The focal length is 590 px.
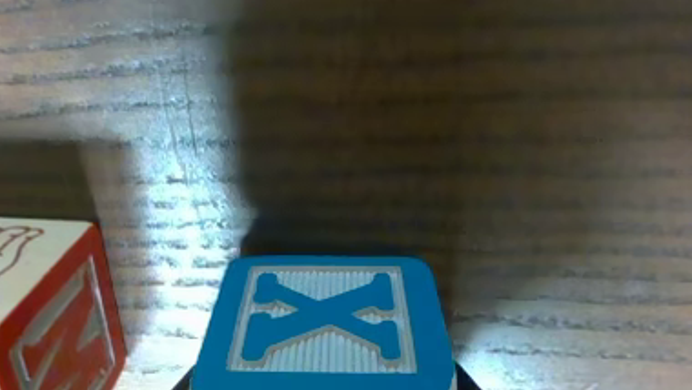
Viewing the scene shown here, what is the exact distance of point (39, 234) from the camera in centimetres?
8.8

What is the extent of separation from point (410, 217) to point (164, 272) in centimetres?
4.1

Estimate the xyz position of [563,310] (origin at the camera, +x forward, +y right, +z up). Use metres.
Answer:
(0.093, 0.034, -0.018)

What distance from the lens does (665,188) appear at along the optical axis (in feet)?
0.27

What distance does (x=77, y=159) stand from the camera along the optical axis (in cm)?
8.8

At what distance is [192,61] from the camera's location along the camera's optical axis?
0.08 m

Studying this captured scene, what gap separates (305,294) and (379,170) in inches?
0.81

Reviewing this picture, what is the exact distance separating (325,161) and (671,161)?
47 millimetres

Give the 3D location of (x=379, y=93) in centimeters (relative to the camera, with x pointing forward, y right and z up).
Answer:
(8.0, 0.4, 1.4)

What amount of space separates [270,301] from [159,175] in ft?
0.09

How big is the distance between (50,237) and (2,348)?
21mm

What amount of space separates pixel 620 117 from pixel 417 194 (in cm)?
2.8

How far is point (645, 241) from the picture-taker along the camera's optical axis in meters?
0.09

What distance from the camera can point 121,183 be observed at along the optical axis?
0.293 ft

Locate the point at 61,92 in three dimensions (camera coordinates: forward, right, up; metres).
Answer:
(0.084, -0.041, 0.015)

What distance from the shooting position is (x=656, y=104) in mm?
79

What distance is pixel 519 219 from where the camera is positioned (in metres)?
0.09

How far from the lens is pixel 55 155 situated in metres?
0.09
